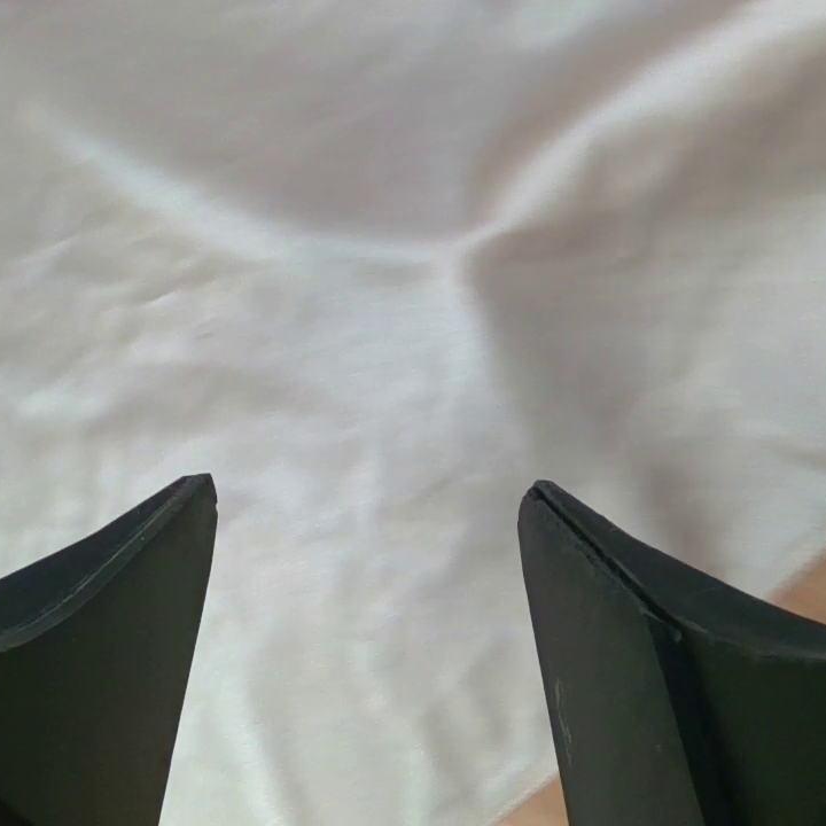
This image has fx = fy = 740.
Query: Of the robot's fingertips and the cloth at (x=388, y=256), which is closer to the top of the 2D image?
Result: the cloth at (x=388, y=256)
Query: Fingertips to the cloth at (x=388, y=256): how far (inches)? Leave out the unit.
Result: 5.5
